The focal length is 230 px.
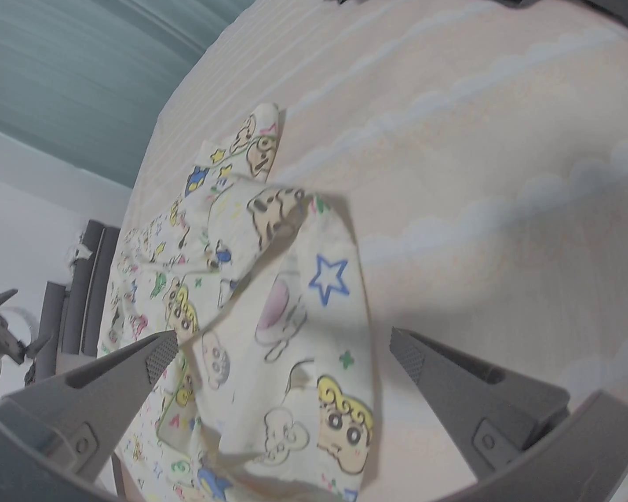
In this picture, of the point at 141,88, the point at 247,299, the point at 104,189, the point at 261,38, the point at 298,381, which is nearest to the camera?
the point at 298,381

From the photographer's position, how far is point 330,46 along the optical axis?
0.607ft

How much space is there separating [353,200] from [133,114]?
1876 millimetres

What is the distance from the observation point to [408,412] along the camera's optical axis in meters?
0.092

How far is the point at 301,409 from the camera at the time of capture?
11.6cm

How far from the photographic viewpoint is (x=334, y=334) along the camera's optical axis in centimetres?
11.7

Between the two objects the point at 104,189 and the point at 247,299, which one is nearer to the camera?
the point at 247,299

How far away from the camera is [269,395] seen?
12.8 centimetres

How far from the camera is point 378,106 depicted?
0.448 ft

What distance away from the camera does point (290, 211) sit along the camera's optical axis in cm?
13.0

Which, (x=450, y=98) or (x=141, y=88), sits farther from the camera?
(x=141, y=88)

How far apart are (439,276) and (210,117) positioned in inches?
16.49

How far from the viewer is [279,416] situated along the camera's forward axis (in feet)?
0.399

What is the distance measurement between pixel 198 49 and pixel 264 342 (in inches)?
59.41

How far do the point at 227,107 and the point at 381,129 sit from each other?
0.950 ft

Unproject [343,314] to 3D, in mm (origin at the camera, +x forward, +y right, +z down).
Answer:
(119, 16, 33)

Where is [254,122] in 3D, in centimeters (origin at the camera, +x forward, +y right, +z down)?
(19.4, -5.5, -12.4)

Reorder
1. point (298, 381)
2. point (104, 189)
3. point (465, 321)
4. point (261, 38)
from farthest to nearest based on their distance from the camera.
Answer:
point (104, 189), point (261, 38), point (298, 381), point (465, 321)

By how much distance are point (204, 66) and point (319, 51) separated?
702 mm

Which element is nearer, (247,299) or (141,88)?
(247,299)

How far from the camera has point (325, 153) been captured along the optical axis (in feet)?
0.512

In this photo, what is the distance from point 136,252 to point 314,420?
18.34 inches

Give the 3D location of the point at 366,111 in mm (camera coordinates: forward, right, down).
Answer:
(142, 40, -96)
